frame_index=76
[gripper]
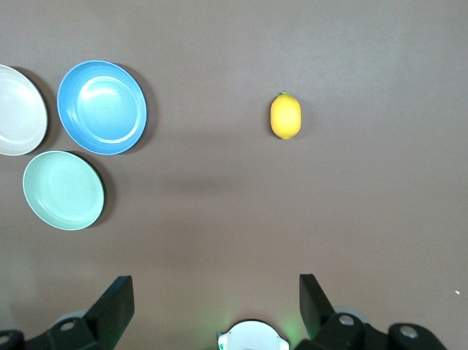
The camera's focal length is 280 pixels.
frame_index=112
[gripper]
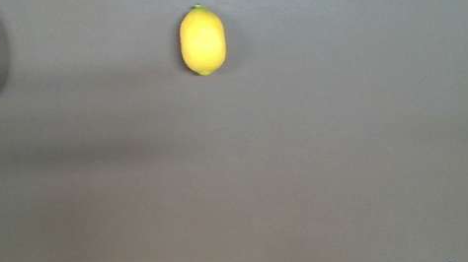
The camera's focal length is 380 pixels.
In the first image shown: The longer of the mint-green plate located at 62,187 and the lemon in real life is the mint-green plate.
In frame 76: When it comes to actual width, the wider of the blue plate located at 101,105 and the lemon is the blue plate.
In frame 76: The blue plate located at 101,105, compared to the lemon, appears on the left side in the image.
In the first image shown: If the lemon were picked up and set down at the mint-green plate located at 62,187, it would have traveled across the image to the left.
